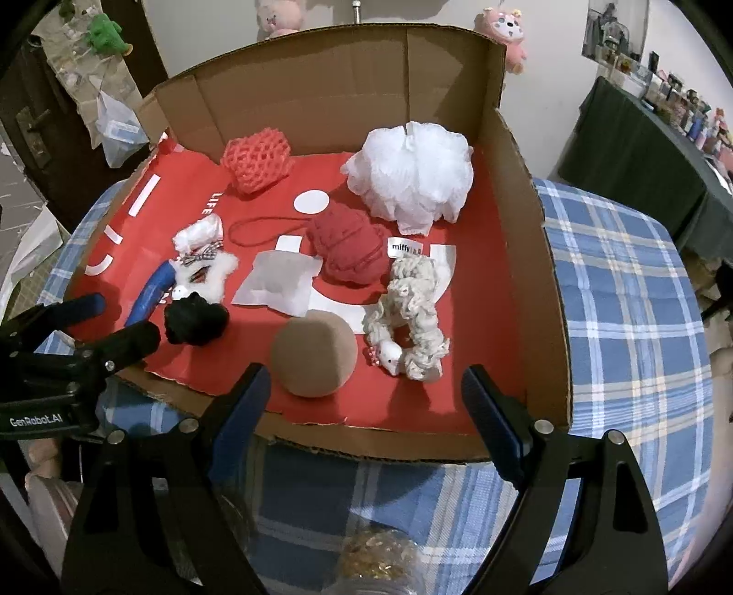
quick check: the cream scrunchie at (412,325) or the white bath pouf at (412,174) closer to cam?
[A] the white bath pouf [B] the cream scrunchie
B
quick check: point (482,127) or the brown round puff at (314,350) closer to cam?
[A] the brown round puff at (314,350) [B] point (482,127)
A
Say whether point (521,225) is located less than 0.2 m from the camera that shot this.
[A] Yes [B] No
A
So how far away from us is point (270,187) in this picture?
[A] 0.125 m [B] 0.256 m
B
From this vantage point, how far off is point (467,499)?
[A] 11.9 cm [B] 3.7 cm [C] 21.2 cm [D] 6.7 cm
A
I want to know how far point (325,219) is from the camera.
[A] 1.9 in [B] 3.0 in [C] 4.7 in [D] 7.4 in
D
